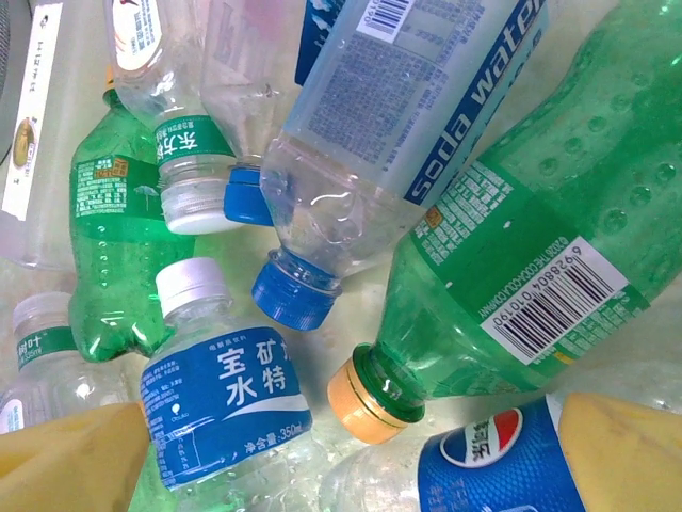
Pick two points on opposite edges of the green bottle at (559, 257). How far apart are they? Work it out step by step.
Actual size ≈ 5.4 cm
Edge pixels: (466, 171), (627, 320)
Size in the image = √((627 - 466)² + (320 - 171)²) = 219 px
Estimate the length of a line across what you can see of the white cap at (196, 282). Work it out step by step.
Actual size ≈ 2.9 cm
Edge pixels: (158, 292), (222, 276)
Size in the image = √((222 - 158)² + (292 - 276)²) = 66 px
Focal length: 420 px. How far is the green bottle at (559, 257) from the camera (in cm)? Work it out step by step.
Distance from the camera = focal length × actual size / size in the image = 420 × 5.4 / 219 = 10.4 cm
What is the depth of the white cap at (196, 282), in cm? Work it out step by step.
Distance from the camera = focal length × actual size / size in the image = 420 × 2.9 / 66 = 18.5 cm
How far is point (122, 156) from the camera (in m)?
0.200
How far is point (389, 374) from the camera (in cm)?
13.4
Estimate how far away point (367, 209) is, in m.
0.131
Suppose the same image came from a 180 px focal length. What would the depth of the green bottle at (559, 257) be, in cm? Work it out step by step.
Distance from the camera = focal length × actual size / size in the image = 180 × 5.4 / 219 = 4.4 cm
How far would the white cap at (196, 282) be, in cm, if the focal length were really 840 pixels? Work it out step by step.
Distance from the camera = focal length × actual size / size in the image = 840 × 2.9 / 66 = 36.9 cm
